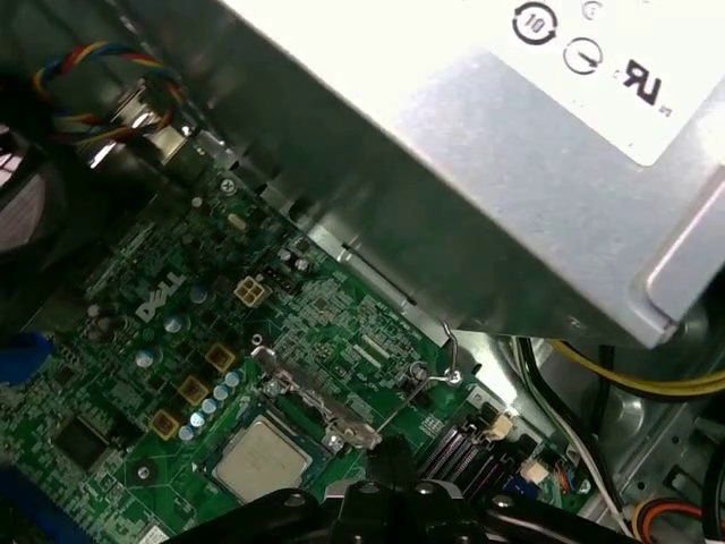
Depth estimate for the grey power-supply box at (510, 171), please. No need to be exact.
6 centimetres
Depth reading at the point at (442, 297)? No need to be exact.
14 centimetres
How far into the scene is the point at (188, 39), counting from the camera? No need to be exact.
10 centimetres
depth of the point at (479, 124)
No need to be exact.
6 centimetres
